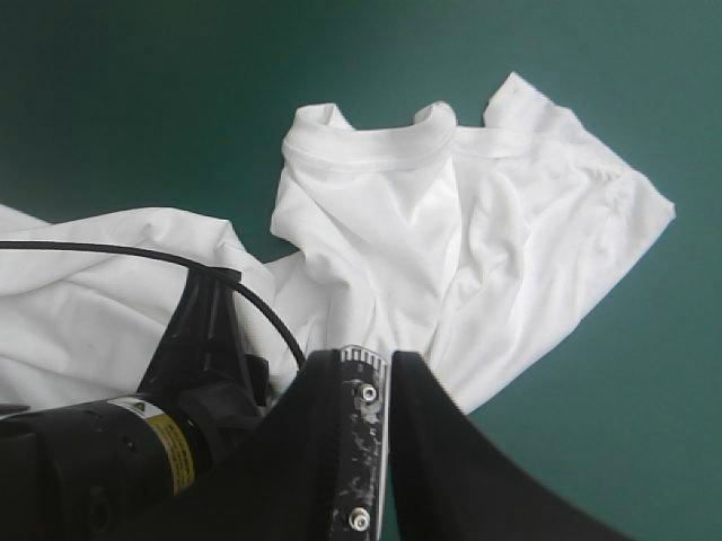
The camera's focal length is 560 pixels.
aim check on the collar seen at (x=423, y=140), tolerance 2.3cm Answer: no
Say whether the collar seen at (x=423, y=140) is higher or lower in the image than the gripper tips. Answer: higher
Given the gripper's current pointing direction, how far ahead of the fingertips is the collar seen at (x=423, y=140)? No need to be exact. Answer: 27cm
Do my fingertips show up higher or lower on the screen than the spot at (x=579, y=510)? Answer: higher
